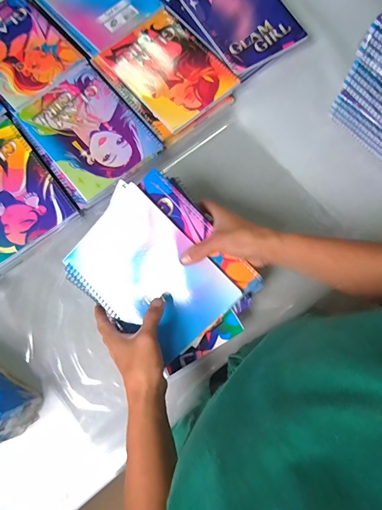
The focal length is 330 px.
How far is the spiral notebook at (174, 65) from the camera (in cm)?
55.1
